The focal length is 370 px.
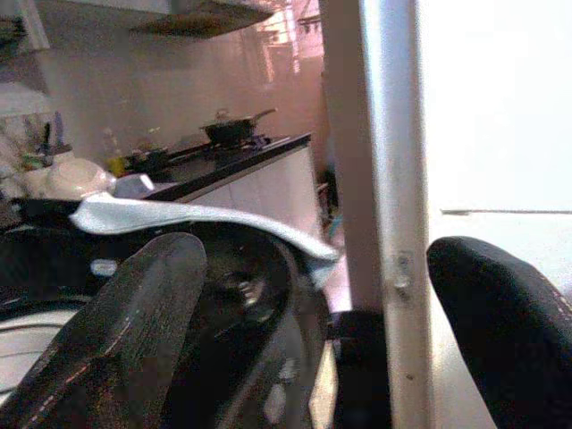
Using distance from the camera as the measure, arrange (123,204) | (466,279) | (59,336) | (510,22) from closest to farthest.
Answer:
1. (59,336)
2. (466,279)
3. (510,22)
4. (123,204)

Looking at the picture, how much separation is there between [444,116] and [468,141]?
2.8 cm

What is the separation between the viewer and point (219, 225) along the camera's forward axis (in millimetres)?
322

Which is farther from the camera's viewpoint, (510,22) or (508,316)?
(510,22)

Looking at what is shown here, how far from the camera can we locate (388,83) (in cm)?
29.9

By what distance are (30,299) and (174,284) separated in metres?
0.454

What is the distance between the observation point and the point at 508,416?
7.2cm

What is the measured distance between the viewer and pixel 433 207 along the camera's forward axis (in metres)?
0.325

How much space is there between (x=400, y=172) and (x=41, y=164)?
3.129ft

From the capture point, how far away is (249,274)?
12.16 inches

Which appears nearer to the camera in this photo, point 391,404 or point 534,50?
point 534,50

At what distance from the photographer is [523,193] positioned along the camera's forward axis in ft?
0.962

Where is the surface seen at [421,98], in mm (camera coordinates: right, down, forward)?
(106, -95, 295)

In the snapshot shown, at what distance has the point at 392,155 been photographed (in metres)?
0.319

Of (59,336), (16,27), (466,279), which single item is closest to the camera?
(59,336)

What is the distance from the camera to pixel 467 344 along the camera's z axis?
0.084 metres

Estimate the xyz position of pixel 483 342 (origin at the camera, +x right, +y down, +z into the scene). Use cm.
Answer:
(4.1, 2.8, 7.8)

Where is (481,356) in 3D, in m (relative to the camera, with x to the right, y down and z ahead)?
(0.042, 0.031, 0.079)

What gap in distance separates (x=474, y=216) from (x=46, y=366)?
1.067ft

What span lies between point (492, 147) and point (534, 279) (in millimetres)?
255

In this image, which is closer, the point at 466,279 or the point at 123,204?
the point at 466,279

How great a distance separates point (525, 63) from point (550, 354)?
274 millimetres

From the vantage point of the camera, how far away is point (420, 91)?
29.3 cm
